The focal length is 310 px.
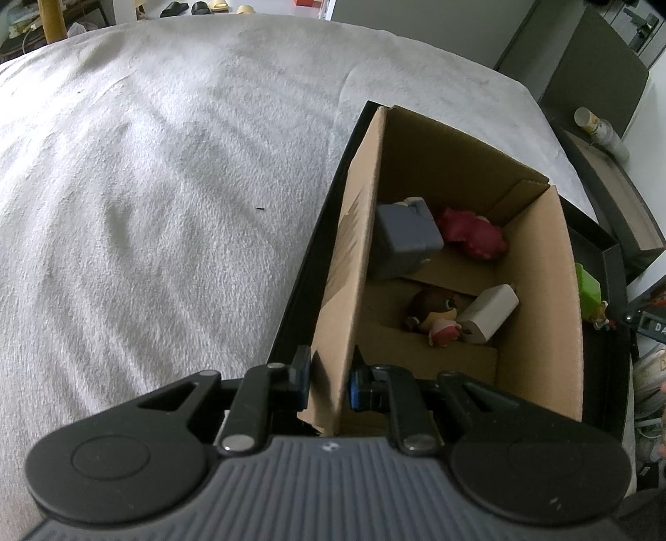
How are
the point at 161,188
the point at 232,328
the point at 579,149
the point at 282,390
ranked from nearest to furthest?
1. the point at 282,390
2. the point at 232,328
3. the point at 161,188
4. the point at 579,149

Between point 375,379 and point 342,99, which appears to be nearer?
point 375,379

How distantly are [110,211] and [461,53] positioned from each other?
1567 millimetres

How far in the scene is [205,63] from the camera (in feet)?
0.935

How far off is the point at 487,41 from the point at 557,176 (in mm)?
1229

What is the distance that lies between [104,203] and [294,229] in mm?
163

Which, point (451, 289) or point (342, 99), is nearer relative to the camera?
point (451, 289)

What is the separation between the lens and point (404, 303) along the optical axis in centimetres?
20.8

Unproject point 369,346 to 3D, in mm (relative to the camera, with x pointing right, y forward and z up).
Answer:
(24, 183, -40)

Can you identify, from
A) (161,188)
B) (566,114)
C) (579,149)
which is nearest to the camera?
(161,188)

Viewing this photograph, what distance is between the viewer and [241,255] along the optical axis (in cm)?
20.9

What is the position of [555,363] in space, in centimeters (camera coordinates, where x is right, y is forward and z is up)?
(13.1, 14.0, -4.8)

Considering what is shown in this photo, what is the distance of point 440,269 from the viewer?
217mm

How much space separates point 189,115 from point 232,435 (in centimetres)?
29.2

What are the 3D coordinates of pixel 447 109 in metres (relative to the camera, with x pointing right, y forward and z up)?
(0.153, 0.336, 0.220)

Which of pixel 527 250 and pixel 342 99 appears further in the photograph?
pixel 342 99

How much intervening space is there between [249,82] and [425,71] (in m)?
0.264

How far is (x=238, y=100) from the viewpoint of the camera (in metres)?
0.267

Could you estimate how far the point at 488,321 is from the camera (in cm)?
18.1

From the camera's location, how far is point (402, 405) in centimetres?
7.2

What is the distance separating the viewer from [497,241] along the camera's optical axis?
21.6 centimetres

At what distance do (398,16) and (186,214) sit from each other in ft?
4.596

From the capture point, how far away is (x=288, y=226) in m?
0.225
